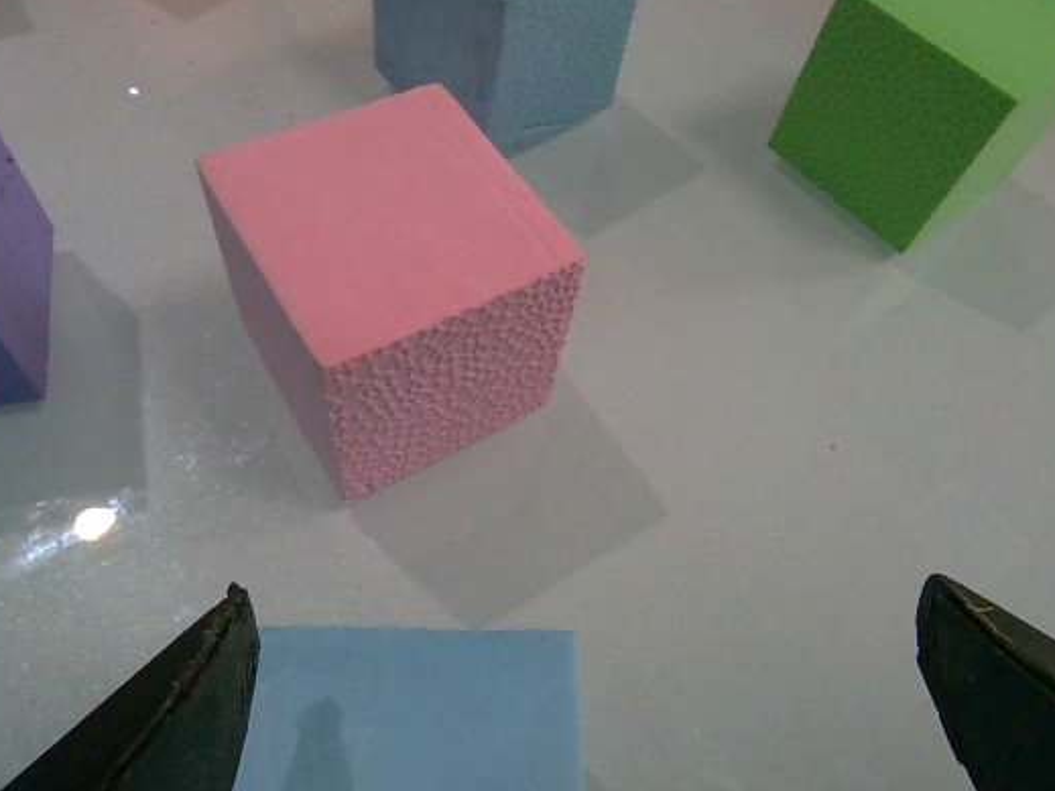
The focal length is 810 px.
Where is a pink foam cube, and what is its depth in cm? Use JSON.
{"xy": [393, 281], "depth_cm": 15.6}
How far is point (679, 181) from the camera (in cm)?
27.2
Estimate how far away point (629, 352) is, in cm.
23.3
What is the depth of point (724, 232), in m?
0.26
